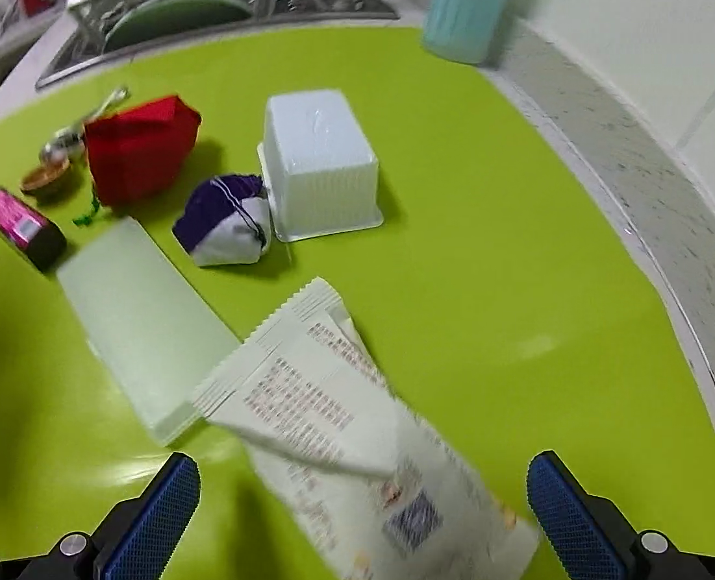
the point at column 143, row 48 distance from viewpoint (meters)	0.306
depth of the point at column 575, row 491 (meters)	0.077
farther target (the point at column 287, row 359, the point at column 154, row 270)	point at column 154, row 270
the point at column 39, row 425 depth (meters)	0.123
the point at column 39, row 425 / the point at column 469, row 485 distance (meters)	0.173
